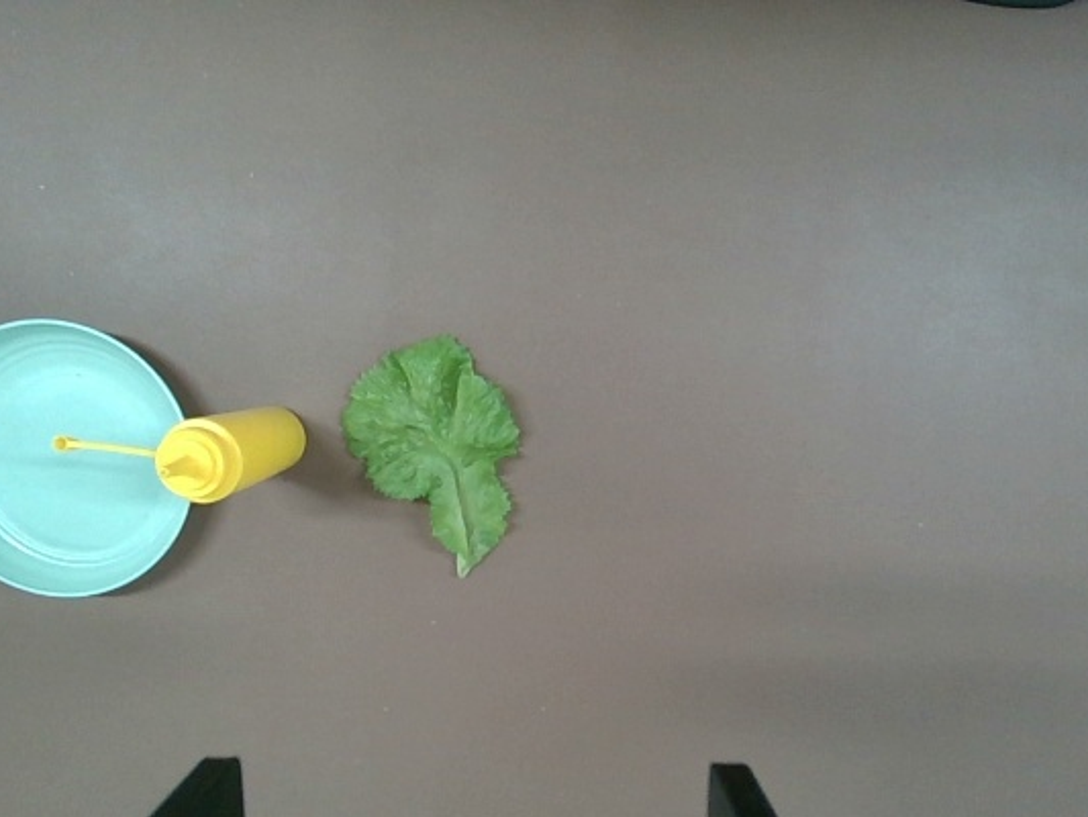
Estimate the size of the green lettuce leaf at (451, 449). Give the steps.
Actual size ≈ 14.0 cm
Edge pixels: (374, 368), (509, 509)
Size in pixels = √((509 − 374)² + (509 − 368)²) = 195 px
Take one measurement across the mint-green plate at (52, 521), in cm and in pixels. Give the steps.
Actual size ≈ 19.7 cm
Edge pixels: (52, 321), (52, 595)
Size in pixels = 595 − 321 = 274 px
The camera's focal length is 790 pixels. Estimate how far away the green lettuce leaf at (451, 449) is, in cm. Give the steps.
Depth = focal length × actual size ÷ size in pixels = 790 × 14.0 ÷ 195 = 56.7 cm
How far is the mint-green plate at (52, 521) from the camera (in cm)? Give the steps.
Depth = focal length × actual size ÷ size in pixels = 790 × 19.7 ÷ 274 = 56.8 cm
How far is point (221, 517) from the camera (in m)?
0.587
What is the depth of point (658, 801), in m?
0.617
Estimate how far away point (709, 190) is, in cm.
54.5
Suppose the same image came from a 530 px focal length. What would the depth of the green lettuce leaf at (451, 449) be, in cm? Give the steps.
Depth = focal length × actual size ÷ size in pixels = 530 × 14.0 ÷ 195 = 38.1 cm
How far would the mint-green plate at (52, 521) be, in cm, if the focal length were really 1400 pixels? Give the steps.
Depth = focal length × actual size ÷ size in pixels = 1400 × 19.7 ÷ 274 = 100.7 cm
